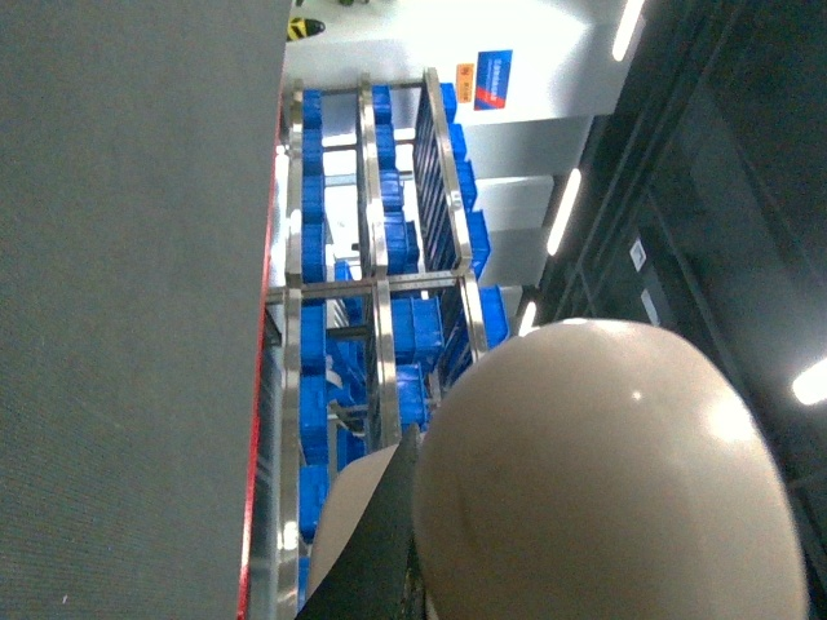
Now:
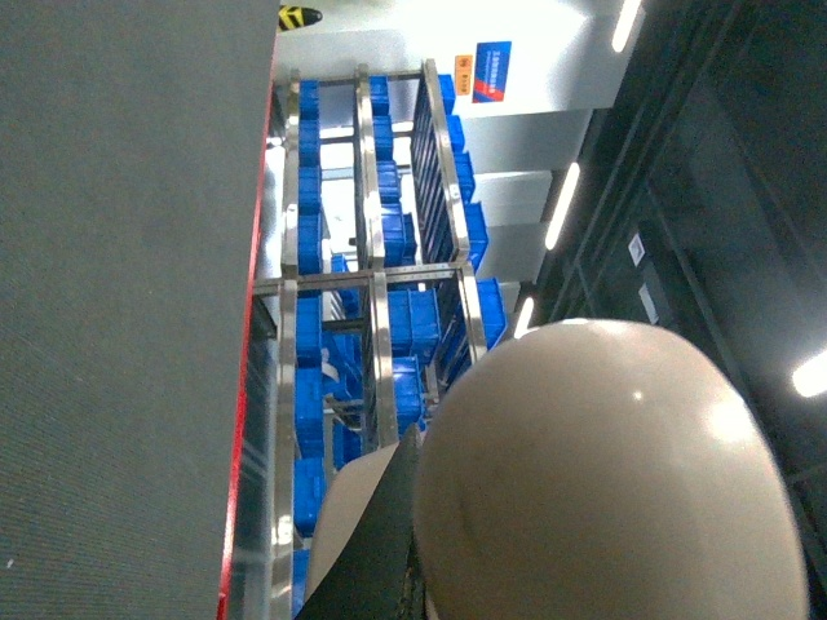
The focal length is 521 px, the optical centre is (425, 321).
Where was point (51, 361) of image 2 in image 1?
[94, 411]
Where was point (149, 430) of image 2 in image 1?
[175, 463]
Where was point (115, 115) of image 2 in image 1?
[143, 174]
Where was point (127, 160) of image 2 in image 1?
[153, 214]
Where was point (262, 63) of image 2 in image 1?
[271, 94]
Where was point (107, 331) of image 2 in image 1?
[139, 376]
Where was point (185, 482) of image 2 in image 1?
[206, 508]
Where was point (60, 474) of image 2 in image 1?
[102, 513]
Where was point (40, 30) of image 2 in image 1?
[84, 112]
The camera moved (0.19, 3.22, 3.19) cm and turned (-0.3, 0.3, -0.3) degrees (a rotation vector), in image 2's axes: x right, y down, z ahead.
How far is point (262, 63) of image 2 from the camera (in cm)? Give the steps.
Same point in image 1: (271, 94)
Lens distortion: small
With the camera's turn undone = (271, 94) rotated by (0.3, -0.3, 0.3) degrees = (269, 90)
Parallax in y = 90 − 63 = 27 px
Pixels from centre = 90 − 321 = -231 px
Depth = (focal length × move down − pixels from centre × move ahead) ÷ parallax = (521 × 3.22 − (-231) × 3.19) ÷ 27 = (1677.62 − (-736.89)) ÷ 27 = 2414.51 ÷ 27 = 89.4 cm
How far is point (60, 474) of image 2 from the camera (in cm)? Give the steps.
Same point in image 1: (102, 513)
Lens distortion: small
With the camera's turn undone = (102, 513) rotated by (0.3, -0.3, 0.3) degrees = (98, 509)
Parallax in x = 98 − 60 = 38 px
Pixels from centre = 98 − 425 = -327 px
Depth = (focal length × move right − pixels from centre × move ahead) ÷ parallax = (521 × 0.19 − (-327) × 3.19) ÷ 38 = (98.99 − (-1043.13)) ÷ 38 = 1142.12 ÷ 38 = 30.1 cm
